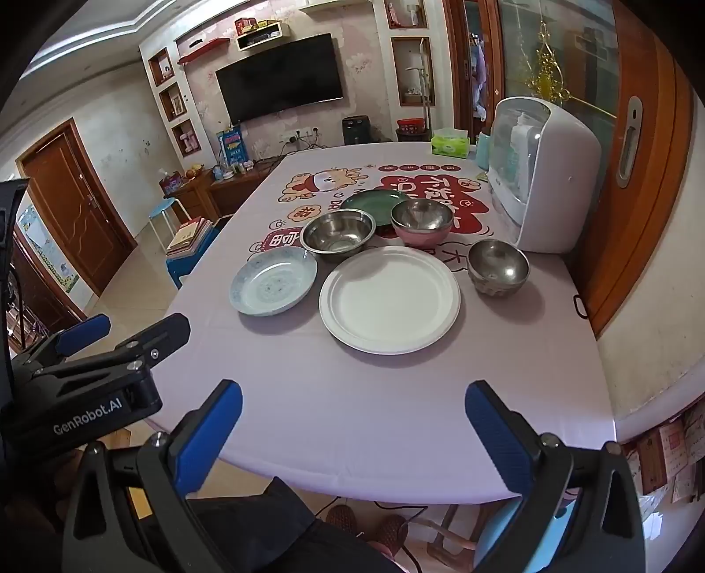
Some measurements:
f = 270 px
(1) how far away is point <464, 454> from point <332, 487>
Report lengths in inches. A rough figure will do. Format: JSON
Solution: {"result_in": 6}
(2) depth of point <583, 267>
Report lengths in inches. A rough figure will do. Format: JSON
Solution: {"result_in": 15}
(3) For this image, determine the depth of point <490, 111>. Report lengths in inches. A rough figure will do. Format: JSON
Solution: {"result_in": 34}
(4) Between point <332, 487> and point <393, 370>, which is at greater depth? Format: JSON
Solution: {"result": "point <393, 370>"}
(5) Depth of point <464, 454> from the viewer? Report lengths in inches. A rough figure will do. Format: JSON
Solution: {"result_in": 11}
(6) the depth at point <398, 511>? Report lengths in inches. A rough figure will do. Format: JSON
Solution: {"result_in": 30}
